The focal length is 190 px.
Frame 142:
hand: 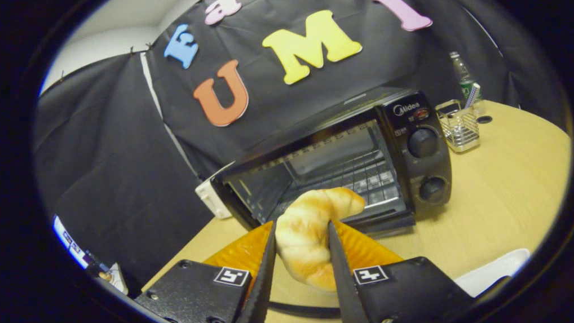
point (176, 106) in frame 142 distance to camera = 34 inches
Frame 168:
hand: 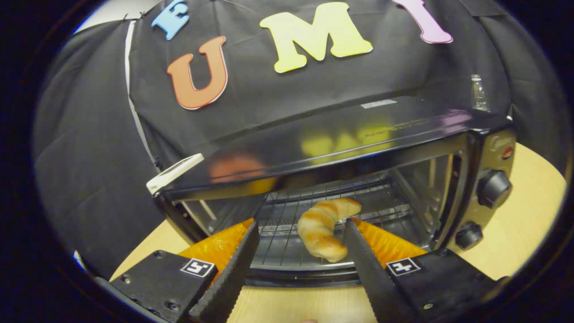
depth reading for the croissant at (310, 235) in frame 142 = 5 inches
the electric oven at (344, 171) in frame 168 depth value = 4 inches
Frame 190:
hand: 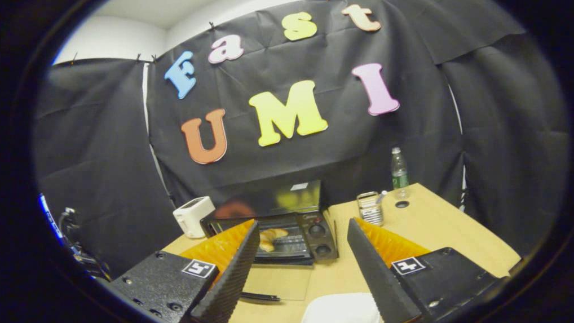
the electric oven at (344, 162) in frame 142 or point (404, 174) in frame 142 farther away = The electric oven at (344, 162) in frame 142
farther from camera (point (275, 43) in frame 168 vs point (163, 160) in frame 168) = Point (163, 160) in frame 168
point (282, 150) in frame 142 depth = 9 inches
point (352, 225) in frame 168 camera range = 5 inches
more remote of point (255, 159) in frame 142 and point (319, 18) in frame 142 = Point (319, 18) in frame 142
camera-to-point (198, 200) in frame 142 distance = 36 inches
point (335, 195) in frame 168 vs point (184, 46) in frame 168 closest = Point (335, 195) in frame 168
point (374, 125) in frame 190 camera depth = 30 inches
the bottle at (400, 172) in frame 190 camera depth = 21 inches
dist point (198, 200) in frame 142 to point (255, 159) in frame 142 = 34 inches
